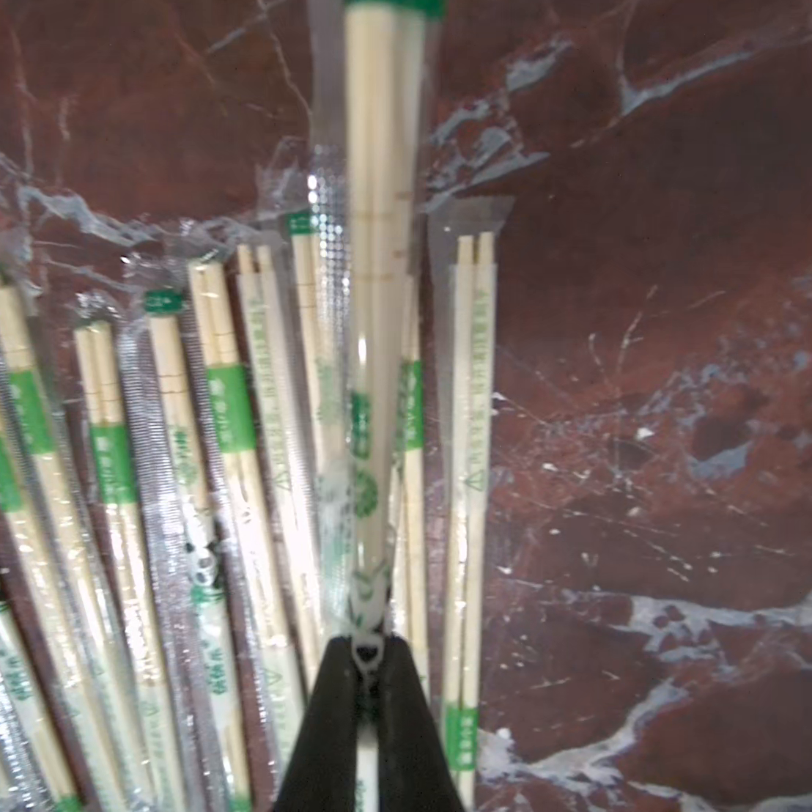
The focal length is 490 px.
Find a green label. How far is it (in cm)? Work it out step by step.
Position in the image: (229, 401)
Endpoints: (223, 365), (239, 451)
Span in the image = √((239 - 223)² + (451 - 365)²) = 87 px
Actual span ≈ 2.7 cm
Depth = focal length · actual span / span in the image = 490 · 2.7 / 87 = 15.2 cm
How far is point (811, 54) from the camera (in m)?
0.126
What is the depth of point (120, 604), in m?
0.189
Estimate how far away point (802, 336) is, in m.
0.141
